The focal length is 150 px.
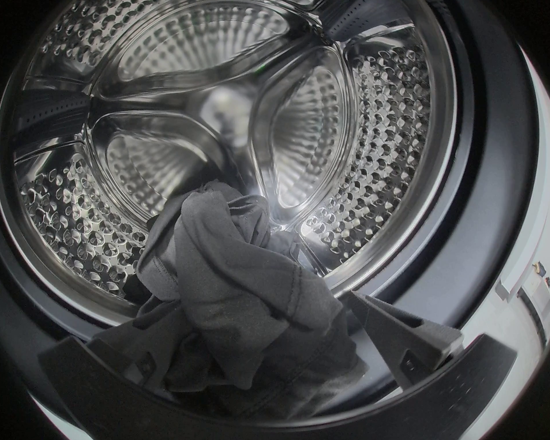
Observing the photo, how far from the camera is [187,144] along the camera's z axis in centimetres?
19.8

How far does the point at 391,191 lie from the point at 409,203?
0.408 feet

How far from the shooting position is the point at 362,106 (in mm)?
222

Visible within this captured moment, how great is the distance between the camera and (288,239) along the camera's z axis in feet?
0.721

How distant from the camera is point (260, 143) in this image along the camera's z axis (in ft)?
0.739

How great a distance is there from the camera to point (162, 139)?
0.185 meters

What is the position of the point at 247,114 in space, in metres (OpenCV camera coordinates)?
(-0.042, -0.158, 0.195)

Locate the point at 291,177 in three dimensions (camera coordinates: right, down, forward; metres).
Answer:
(0.034, -0.086, 0.296)

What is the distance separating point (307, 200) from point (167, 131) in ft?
0.975

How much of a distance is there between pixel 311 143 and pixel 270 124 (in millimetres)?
108

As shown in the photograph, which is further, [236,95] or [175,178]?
[175,178]

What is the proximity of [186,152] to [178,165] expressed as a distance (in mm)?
26

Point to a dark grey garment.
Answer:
[240,297]

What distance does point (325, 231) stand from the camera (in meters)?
0.286

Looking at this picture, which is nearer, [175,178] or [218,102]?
[218,102]

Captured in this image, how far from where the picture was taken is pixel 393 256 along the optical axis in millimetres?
98

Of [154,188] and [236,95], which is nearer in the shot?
[236,95]

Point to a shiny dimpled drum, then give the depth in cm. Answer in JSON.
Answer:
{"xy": [374, 143], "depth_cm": 22.4}

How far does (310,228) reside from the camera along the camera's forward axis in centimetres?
31.5
